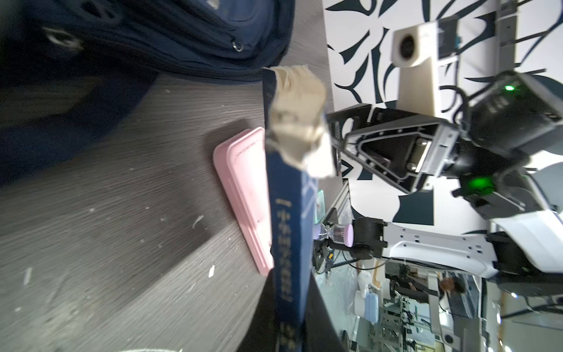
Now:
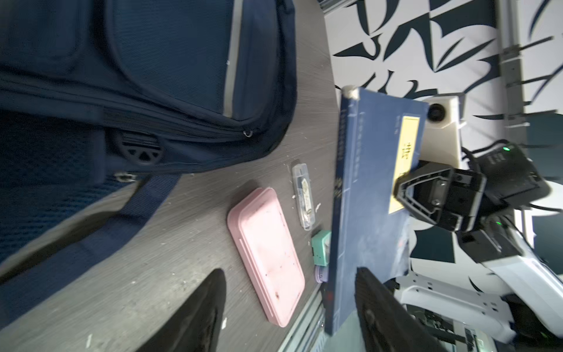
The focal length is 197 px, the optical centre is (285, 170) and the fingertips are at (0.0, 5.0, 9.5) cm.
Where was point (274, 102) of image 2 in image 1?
[268, 18]
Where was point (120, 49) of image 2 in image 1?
out of view
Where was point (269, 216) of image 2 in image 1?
[260, 159]
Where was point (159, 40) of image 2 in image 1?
out of view
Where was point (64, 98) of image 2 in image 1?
out of view
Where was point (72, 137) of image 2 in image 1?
out of view
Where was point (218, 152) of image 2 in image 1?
[198, 54]
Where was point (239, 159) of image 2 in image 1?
[225, 71]
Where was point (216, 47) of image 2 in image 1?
out of view
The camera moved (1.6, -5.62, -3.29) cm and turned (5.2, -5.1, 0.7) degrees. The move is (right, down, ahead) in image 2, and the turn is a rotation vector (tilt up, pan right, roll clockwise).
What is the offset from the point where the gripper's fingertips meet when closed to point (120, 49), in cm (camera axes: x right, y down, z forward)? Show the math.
Match in image 1: out of view, so can't triangulate
Depth by eye: about 14.2 cm
Right of the camera: about -12.0 cm
Down from the camera: about -8.2 cm
Offset = (right, down, depth) - fingertips = (-12.0, -8.2, 14.2) - (0.0, 5.0, 9.5) = (-12.0, -13.2, 4.7) cm
Between the fingers? no
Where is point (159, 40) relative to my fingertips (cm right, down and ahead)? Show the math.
Match in image 1: out of view, so can't triangulate
Depth by eye: about 16.3 cm
Right of the camera: about -10.5 cm
Down from the camera: about -10.1 cm
Offset = (right, down, depth) - fingertips = (-10.5, -10.1, 16.3) - (0.0, 5.0, 9.5) = (-10.5, -15.1, 6.8) cm
Between the fingers? no
